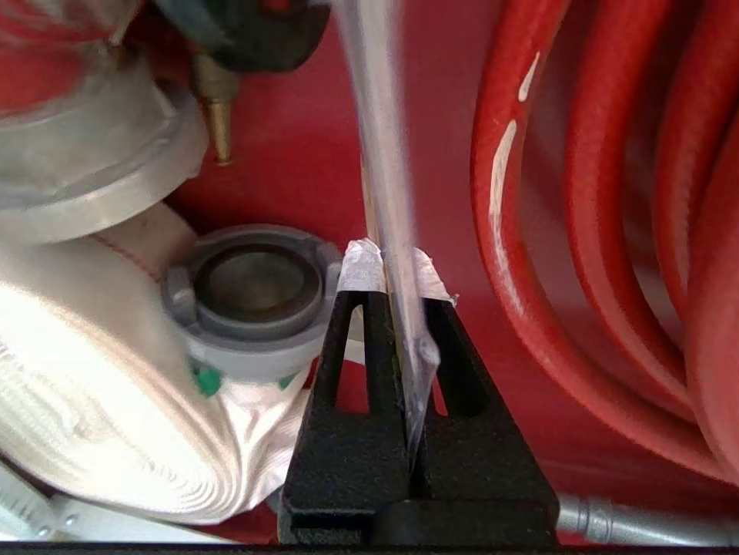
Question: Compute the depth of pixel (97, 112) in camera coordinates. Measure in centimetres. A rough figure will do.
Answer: 17 centimetres

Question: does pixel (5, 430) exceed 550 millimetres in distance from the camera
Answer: no

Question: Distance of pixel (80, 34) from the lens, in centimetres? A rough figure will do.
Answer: 15 centimetres

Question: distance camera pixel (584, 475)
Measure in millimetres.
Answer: 437 millimetres

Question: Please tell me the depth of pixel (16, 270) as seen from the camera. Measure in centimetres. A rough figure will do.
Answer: 22 centimetres

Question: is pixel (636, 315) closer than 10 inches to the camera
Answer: yes

